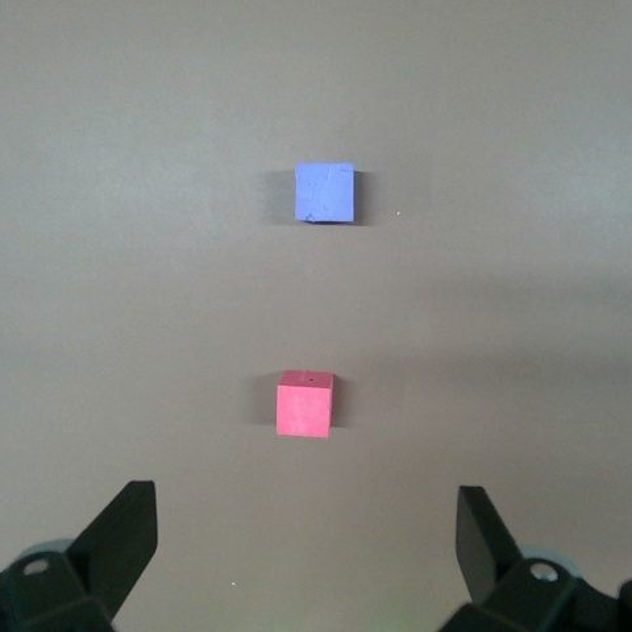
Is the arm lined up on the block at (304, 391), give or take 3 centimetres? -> no
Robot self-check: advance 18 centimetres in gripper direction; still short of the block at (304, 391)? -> yes
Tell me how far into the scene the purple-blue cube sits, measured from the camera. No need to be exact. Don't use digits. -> fifty-three centimetres
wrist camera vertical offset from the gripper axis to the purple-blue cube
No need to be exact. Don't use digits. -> seventeen centimetres up
